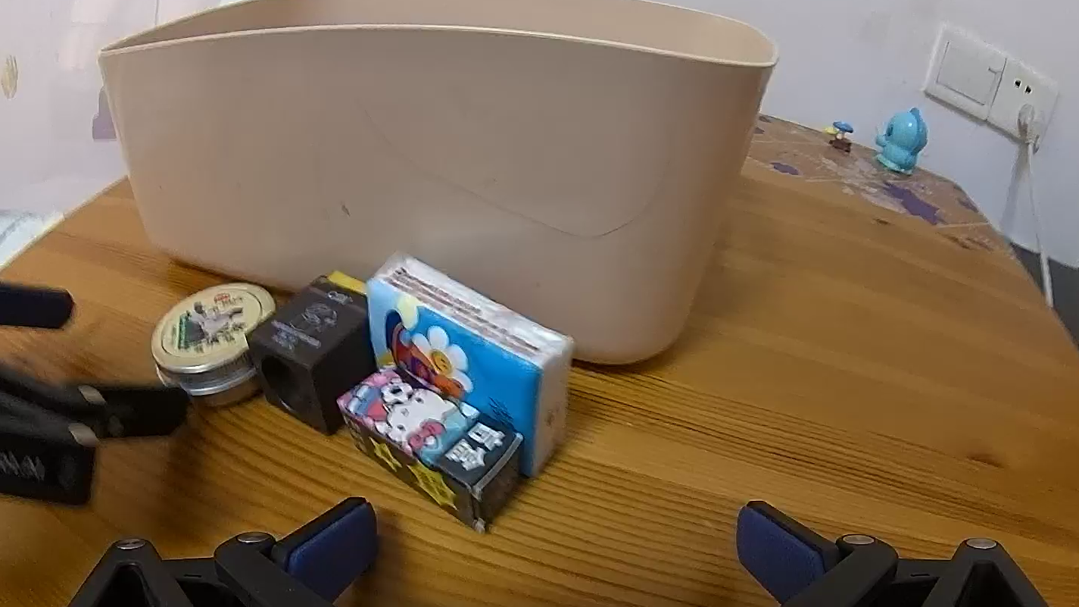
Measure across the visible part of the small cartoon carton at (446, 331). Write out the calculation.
Actual size ≈ 7.2 cm
Opposite edges: (373, 276), (565, 420)
Size in the image = √((565 - 373)² + (420 - 276)²) = 240 px
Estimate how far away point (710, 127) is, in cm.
13.8
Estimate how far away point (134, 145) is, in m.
0.17
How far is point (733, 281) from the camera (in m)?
0.27
